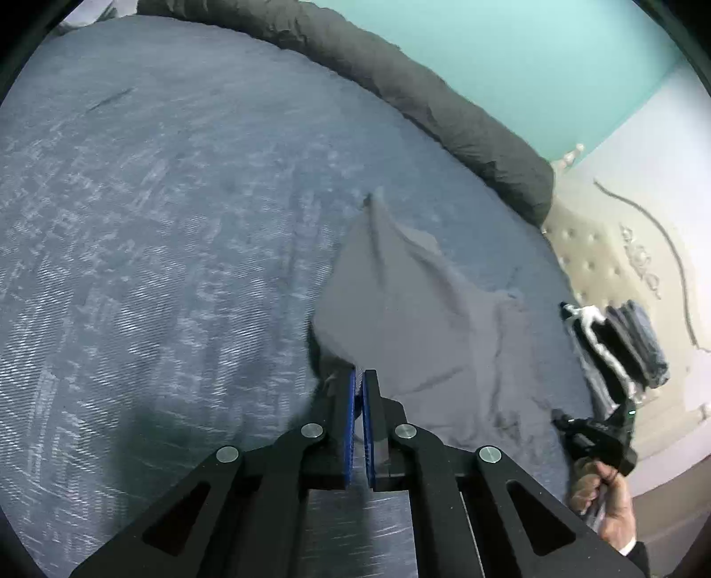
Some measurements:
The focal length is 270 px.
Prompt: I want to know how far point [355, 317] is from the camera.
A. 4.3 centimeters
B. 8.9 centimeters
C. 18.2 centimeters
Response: C. 18.2 centimeters

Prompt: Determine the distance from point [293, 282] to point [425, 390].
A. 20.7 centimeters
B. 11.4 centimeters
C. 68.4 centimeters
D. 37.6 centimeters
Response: B. 11.4 centimeters

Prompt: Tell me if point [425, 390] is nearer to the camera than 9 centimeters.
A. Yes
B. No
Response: B. No

